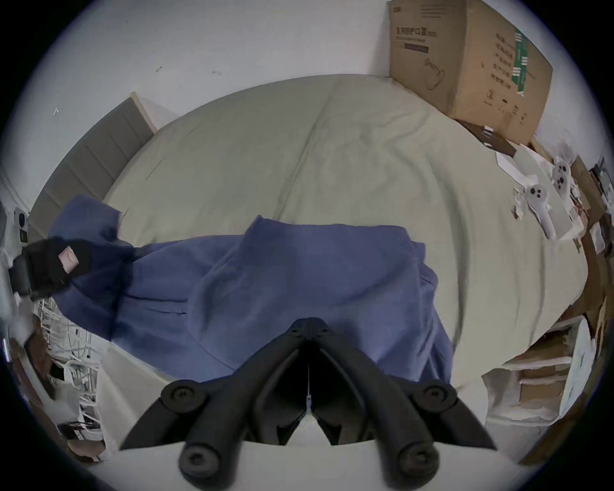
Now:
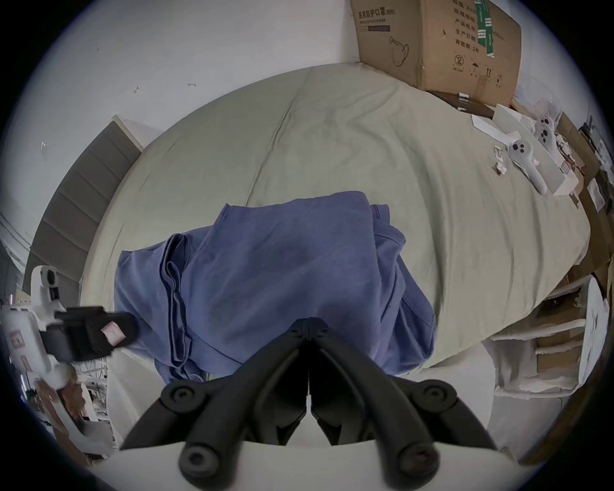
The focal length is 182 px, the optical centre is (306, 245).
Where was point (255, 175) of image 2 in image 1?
[286, 184]
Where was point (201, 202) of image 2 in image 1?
[223, 203]
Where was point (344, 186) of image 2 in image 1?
[382, 215]
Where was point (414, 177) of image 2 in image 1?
[446, 215]
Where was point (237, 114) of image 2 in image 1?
[264, 112]
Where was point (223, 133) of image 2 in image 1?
[248, 130]
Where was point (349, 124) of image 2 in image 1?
[385, 146]
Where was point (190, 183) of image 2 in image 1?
[210, 178]
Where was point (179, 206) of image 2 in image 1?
[196, 203]
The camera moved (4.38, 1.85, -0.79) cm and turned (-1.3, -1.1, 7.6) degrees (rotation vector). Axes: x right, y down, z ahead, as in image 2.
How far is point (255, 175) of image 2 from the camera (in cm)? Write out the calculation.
Match in image 1: (286, 184)
Lens distortion: too large to triangulate
Depth ≈ 26.1 cm
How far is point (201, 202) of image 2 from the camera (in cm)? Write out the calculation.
Match in image 1: (223, 203)
Lens distortion: too large to triangulate
Depth ≈ 26.5 cm
